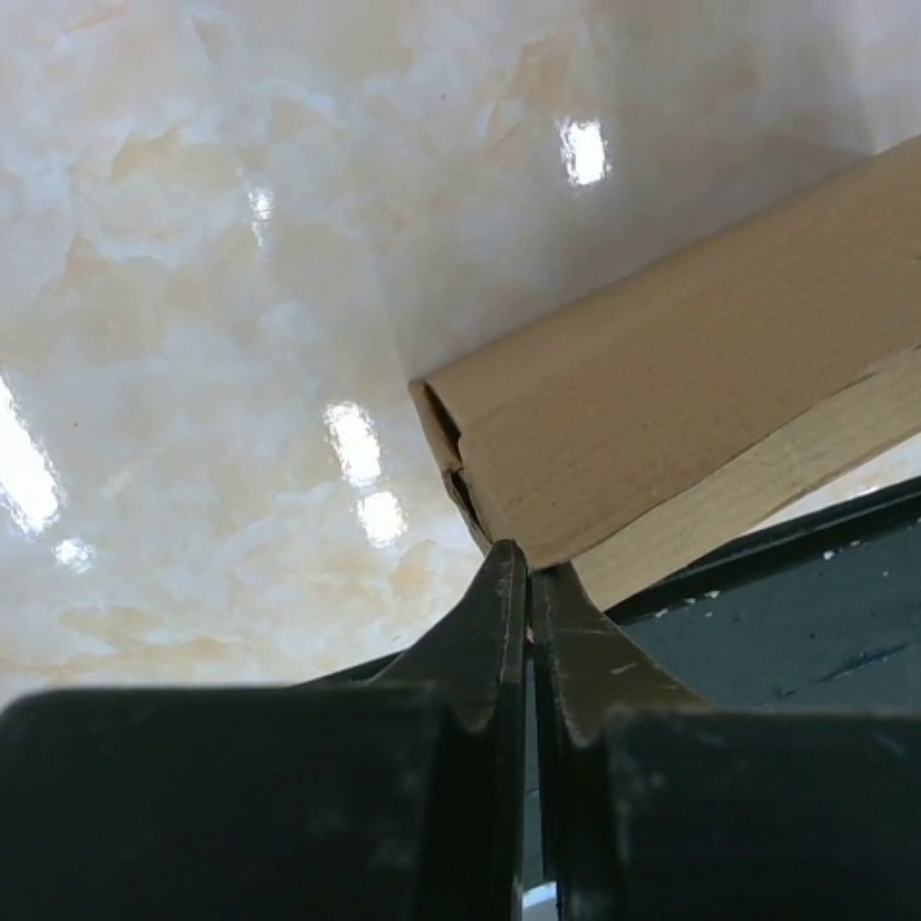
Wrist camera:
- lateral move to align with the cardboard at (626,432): 1.7 centimeters to the right
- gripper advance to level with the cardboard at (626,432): 1.4 centimeters
